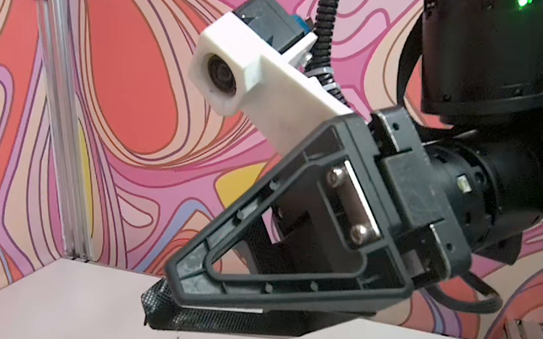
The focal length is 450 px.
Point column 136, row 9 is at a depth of 72 centimeters.
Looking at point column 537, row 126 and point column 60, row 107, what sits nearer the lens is point column 537, row 126.
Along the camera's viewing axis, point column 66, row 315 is 58 centimeters out.
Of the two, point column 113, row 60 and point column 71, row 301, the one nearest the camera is point column 71, row 301.
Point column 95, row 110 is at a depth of 78 centimeters.
